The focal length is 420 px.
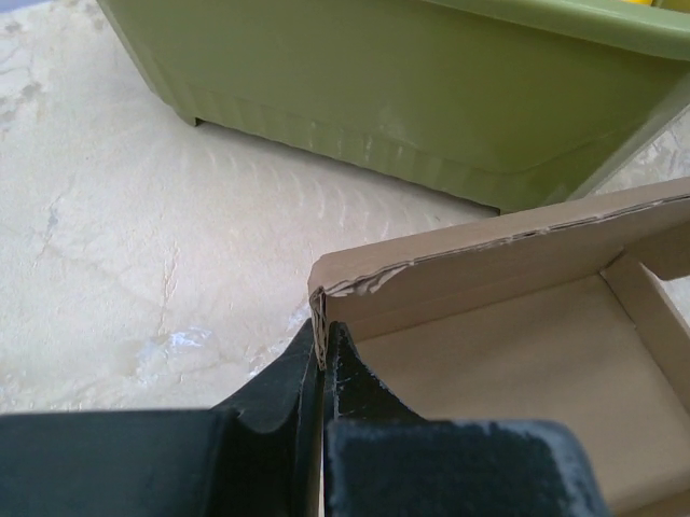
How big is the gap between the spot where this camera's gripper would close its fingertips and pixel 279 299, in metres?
0.125

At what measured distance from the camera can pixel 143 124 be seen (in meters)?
0.322

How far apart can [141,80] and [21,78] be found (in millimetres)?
96

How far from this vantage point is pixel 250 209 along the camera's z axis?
29.4 cm

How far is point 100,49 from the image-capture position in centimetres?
35.3

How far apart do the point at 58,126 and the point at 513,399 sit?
374 millimetres

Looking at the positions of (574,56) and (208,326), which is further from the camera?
(208,326)

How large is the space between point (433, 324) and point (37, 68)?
0.376 meters

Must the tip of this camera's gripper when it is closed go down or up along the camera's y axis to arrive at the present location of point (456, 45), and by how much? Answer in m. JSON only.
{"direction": "up", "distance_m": 0.112}

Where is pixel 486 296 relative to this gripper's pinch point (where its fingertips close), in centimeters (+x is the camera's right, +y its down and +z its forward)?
(8.5, -0.5, 9.1)

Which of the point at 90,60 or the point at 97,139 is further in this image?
the point at 90,60

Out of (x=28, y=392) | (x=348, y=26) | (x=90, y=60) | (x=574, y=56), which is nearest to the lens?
(x=574, y=56)

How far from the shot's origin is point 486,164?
23.3cm

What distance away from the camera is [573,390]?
24.0cm

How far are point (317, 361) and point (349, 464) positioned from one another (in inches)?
2.94

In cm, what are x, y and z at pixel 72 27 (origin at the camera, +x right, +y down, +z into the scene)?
(-24.3, -20.4, 36.2)

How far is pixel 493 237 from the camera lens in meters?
0.132

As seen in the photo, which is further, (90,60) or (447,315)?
(90,60)

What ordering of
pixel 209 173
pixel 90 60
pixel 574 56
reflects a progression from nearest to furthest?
pixel 574 56
pixel 209 173
pixel 90 60

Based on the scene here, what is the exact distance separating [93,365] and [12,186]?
152 mm

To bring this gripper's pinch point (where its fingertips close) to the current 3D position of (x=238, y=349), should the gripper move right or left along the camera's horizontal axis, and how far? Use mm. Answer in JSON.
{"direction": "left", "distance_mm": 60}

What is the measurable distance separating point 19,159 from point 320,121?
0.233 meters

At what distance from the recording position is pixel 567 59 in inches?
6.22

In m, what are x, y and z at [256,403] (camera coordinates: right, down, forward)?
(-0.018, 0.027, 0.079)

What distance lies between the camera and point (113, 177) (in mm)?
301

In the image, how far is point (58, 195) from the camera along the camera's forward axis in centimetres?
29.4

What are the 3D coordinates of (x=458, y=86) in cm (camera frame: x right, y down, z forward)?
(4.8, -7.9, 18.9)
